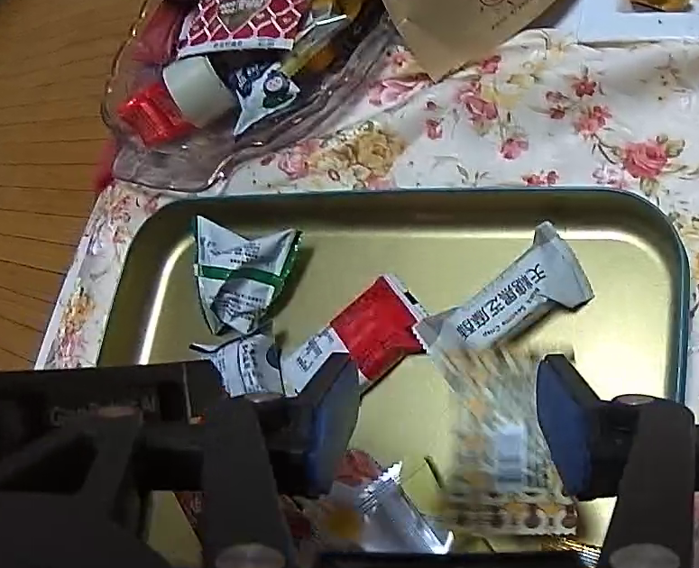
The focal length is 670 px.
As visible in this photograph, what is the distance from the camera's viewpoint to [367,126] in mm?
367

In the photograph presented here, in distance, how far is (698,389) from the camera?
25.8cm

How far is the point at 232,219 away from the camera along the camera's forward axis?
39.9 cm

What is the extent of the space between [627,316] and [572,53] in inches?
5.85

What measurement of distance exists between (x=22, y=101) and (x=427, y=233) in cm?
132.6

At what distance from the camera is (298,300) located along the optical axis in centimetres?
37.1

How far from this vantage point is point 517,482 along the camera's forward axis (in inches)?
10.46

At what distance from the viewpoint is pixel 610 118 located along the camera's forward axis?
320 millimetres

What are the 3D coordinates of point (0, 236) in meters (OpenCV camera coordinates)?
(-0.679, -0.072, 1.177)

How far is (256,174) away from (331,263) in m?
0.07

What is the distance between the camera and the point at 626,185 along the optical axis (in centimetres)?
30.6

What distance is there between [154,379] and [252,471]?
0.08 m

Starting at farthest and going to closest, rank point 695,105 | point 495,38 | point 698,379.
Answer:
point 495,38 → point 695,105 → point 698,379

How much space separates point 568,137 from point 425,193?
0.273 ft

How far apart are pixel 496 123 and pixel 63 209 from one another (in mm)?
949

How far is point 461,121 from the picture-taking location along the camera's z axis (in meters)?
0.35

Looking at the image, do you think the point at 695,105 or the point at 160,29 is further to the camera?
the point at 160,29

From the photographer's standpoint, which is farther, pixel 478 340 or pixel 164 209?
pixel 164 209

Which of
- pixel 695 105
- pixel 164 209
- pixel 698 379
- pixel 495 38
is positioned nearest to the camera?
pixel 698 379

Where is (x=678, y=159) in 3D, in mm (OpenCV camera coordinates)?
(160, -59, 297)

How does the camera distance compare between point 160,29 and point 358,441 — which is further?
point 160,29

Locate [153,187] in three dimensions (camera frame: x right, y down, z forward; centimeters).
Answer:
(-12.8, -5.9, 42.2)

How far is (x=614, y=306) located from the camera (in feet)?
0.94
